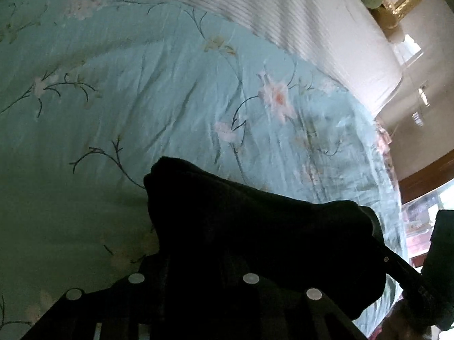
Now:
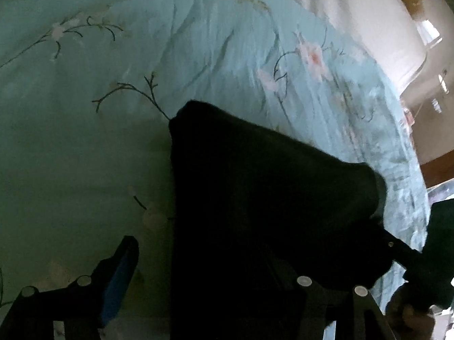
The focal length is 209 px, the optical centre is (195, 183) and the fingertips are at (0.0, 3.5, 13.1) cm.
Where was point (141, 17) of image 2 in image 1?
[112, 74]
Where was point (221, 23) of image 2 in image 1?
[185, 76]
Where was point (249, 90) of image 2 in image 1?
[204, 145]
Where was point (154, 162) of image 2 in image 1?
[119, 216]
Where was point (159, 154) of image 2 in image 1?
[123, 210]
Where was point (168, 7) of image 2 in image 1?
[137, 61]
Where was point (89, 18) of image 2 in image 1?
[66, 75]
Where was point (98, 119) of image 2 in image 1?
[74, 179]
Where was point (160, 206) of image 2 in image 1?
[124, 252]
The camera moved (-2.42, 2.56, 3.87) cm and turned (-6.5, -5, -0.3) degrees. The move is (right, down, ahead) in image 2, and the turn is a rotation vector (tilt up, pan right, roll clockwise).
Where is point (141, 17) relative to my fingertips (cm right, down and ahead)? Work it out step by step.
Match in image 1: (112, 74)
Lens distortion: too large to triangulate
Depth by eye: about 17.6 cm
Right of the camera: about -6.1 cm
Down from the camera: about -18.8 cm
From the fingertips = (right, down, depth) - fingertips = (-6.1, -18.8, 17.6) - (0.0, 3.5, 13.1) = (-6.1, -22.3, 4.5) cm
Is that point where the fingertips would close? no
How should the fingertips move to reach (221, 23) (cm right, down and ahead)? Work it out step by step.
Match in image 1: (185, 76)
Lens distortion: too large to triangulate
Depth by eye: about 21.3 cm
Right of the camera: about 3.4 cm
Down from the camera: about -20.8 cm
From the fingertips = (right, down, depth) - fingertips = (3.4, -20.8, 21.3) - (0.0, 3.5, 13.1) = (3.4, -24.3, 8.2) cm
Is that point where the fingertips would close? no
